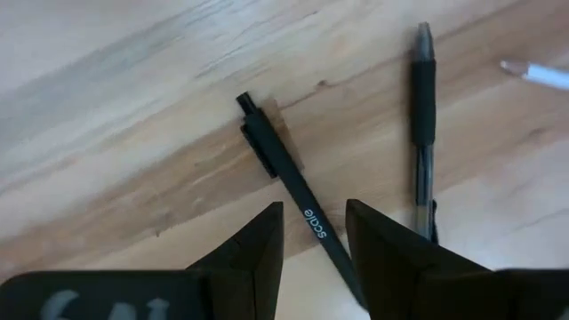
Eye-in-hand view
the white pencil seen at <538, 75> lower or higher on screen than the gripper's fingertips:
higher
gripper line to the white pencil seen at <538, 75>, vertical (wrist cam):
0.048 m up
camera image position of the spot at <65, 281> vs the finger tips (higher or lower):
lower
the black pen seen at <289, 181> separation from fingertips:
0.036 m
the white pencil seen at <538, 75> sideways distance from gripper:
0.113 m to the right
